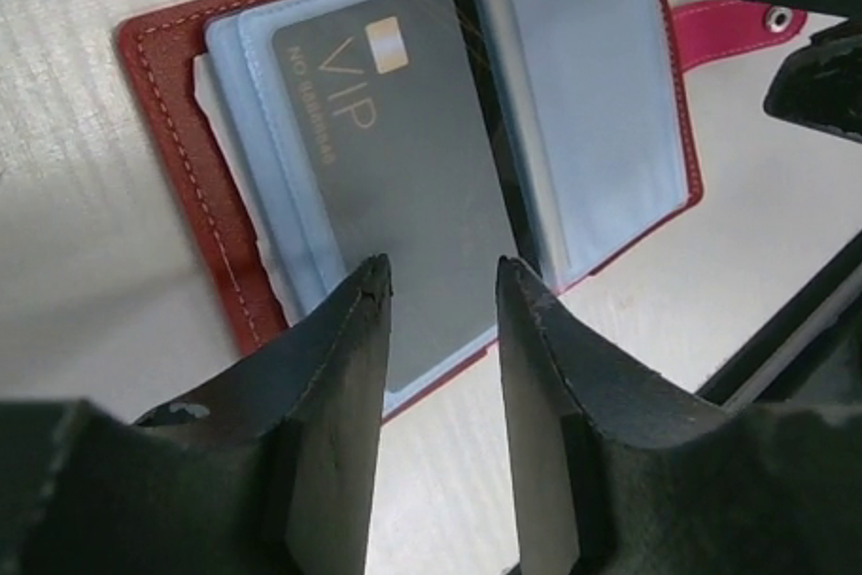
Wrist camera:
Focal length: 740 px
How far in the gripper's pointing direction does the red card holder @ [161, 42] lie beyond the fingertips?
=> 0.03 m
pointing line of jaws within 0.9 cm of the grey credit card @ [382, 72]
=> No
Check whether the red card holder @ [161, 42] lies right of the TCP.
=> No
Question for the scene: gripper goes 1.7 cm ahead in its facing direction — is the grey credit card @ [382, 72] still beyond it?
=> Yes
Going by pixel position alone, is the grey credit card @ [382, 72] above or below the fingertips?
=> Above
